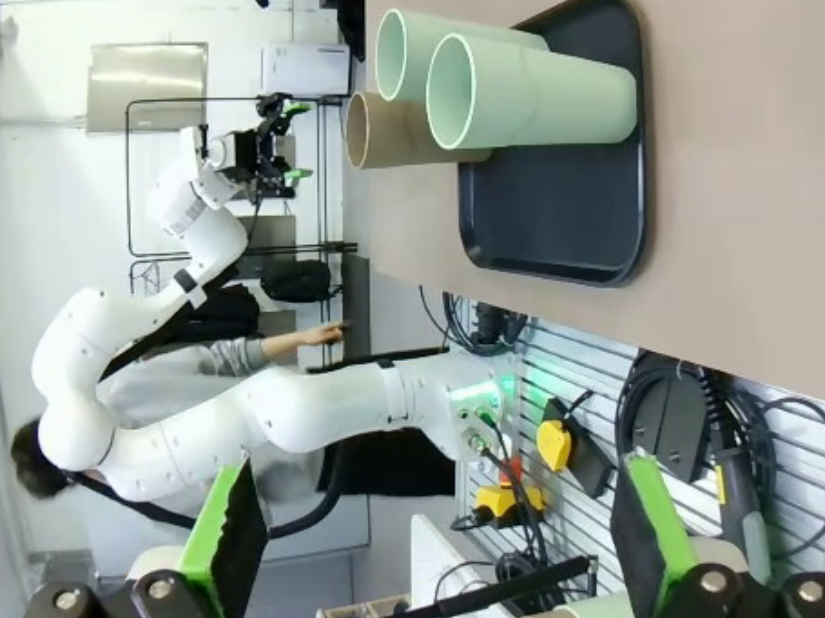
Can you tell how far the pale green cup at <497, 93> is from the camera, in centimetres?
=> The camera sees the pale green cup at <497, 93> at a depth of 44.4 cm.
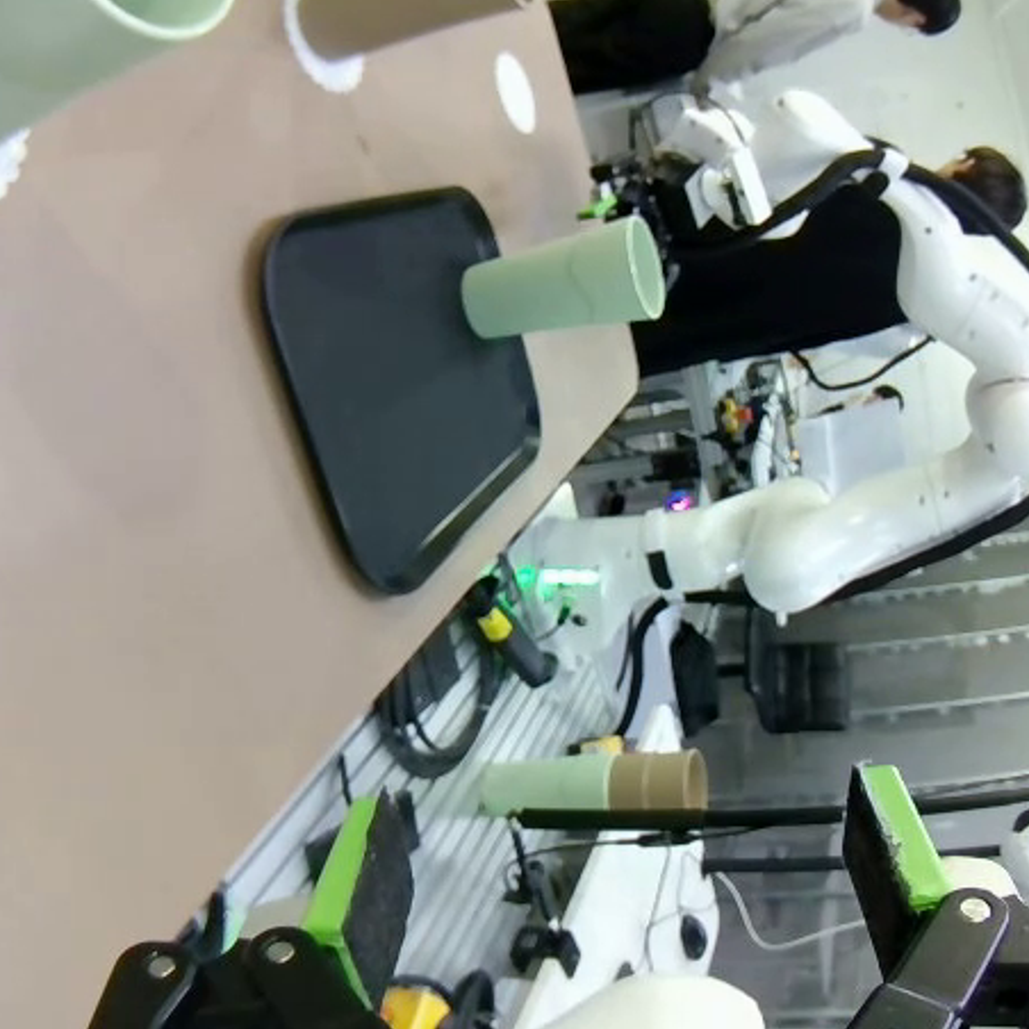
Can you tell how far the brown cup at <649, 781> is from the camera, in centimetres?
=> The camera sees the brown cup at <649, 781> at a depth of 83.7 cm.
